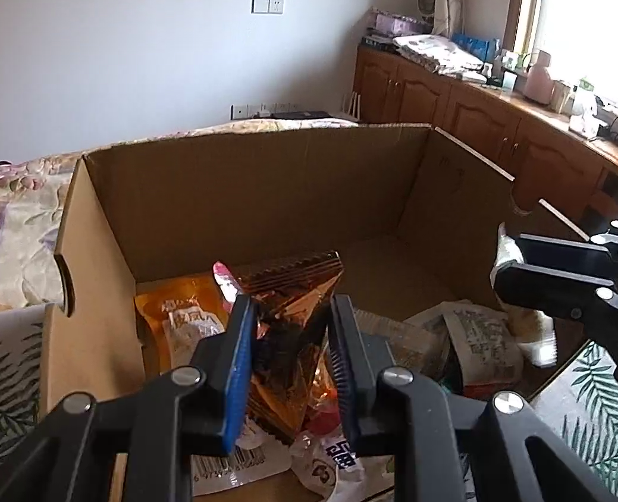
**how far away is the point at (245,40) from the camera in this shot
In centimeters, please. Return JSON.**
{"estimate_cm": 164.3}

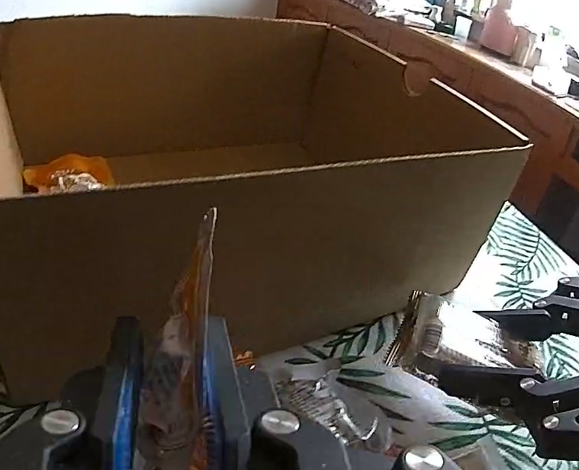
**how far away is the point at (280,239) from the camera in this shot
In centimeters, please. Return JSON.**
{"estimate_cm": 18.6}

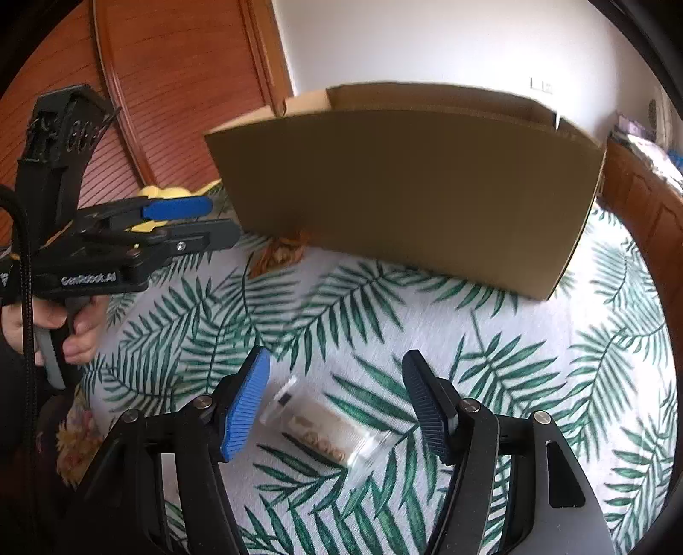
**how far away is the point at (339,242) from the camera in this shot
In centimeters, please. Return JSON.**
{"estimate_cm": 21.8}

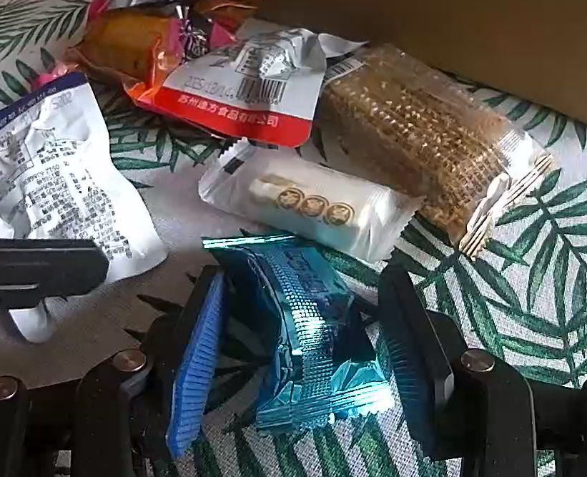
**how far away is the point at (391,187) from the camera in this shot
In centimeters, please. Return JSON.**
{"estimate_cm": 14.9}

